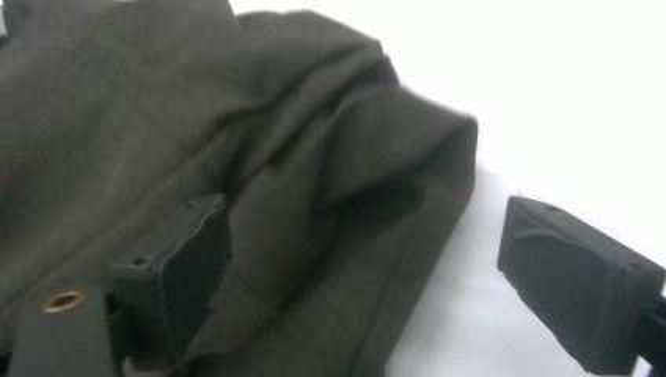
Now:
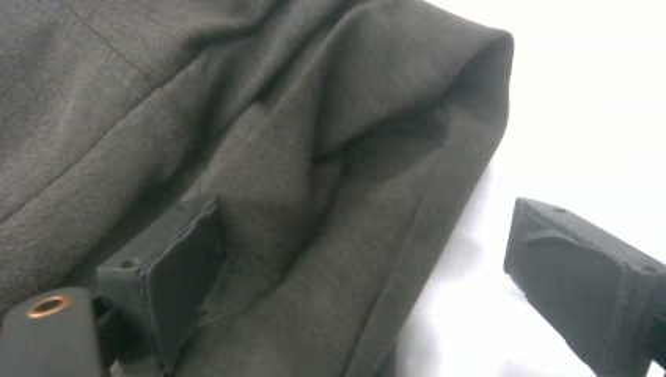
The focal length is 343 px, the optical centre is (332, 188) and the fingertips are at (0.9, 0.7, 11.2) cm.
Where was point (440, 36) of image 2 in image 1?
[419, 121]
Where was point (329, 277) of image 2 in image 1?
[327, 316]
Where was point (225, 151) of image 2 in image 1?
[241, 208]
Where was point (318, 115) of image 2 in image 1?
[319, 178]
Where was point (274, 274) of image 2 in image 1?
[273, 312]
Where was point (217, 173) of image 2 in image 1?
[234, 224]
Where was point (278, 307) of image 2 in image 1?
[284, 341]
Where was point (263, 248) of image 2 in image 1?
[266, 288]
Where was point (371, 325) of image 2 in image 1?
[363, 358]
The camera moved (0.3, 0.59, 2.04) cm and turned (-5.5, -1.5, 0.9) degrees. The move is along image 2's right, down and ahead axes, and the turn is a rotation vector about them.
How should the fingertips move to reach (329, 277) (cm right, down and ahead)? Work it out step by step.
Match in image 1: (327, 316)
Lens distortion: small
Corrected for the turn = (327, 316) rotated by (5.5, 1.5, -0.9) degrees = (338, 280)
Parallax in x = 338 − 329 = 9 px, too small to triangulate
Depth ≈ 10.5 cm
Right of the camera = (x − centre x) × depth / focal length = (329 − 332) × 10.5 / 343 = -0.1 cm
Down from the camera = (y − centre y) × depth / focal length = (277 − 188) × 10.5 / 343 = 2.7 cm
From the fingertips = (right, down, depth) − fingertips = (-0.1, 2.7, 10.5) − (0.9, 0.7, 11.2) = (-1.0, 2.0, -0.7) cm
Between the fingers? maybe
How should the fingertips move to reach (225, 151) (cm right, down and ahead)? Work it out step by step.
Match in image 1: (241, 208)
Lens distortion: small
Corrected for the turn = (241, 208) rotated by (5.5, 1.5, -0.9) degrees = (251, 176)
Parallax in x = 251 − 225 = 26 px
Pixels from centre = 251 − 332 = -81 px
Depth = (focal length × move right − pixels from centre × move ahead) / parallax = (343 × 0.3 − (-81) × 2.04) / 26 = (102.9 − (-165.24)) / 26 = 268.14 / 26 = 10.3 cm
Right of the camera = (x − centre x) × depth / focal length = (225 − 332) × 10.3 / 343 = -3.2 cm
Down from the camera = (y − centre y) × depth / focal length = (151 − 188) × 10.3 / 343 = -1.1 cm
From the fingertips = (right, down, depth) − fingertips = (-3.2, -1.1, 10.3) − (0.9, 0.7, 11.2) = (-4.1, -1.8, -0.9) cm
Between the fingers? no
